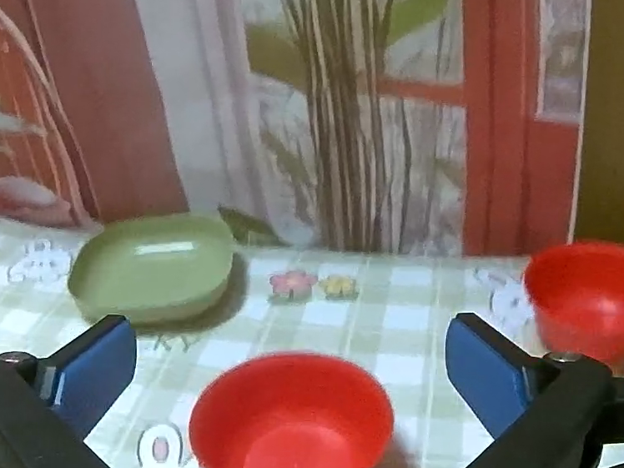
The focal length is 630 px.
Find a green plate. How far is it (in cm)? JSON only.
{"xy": [153, 270], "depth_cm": 56.7}
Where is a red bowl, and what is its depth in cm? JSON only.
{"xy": [287, 420], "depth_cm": 38.4}
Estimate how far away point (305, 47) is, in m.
0.53
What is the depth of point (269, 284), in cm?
54.8
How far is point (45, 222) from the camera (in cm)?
70.6
